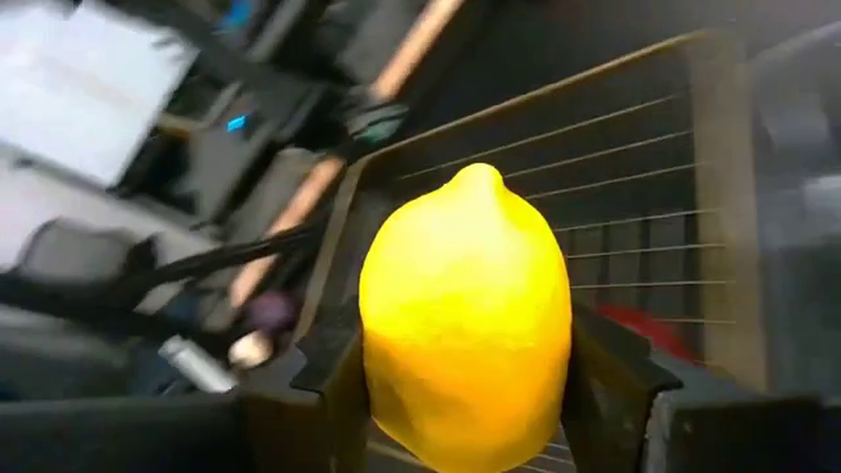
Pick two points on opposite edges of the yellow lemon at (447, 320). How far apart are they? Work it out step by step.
Physical span ≈ 4.1 cm
Opposite edges: (362, 327), (571, 311)
Apparent span = √((571 − 362)² + (327 − 311)²) = 210 px
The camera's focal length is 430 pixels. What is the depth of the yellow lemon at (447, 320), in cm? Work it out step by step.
Depth = focal length × physical span ÷ apparent span = 430 × 4.1 ÷ 210 = 8.4 cm
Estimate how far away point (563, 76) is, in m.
0.44
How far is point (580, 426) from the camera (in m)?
0.08
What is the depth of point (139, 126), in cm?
283.4
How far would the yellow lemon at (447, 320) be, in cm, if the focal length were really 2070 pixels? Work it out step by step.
Depth = focal length × physical span ÷ apparent span = 2070 × 4.1 ÷ 210 = 40.4 cm
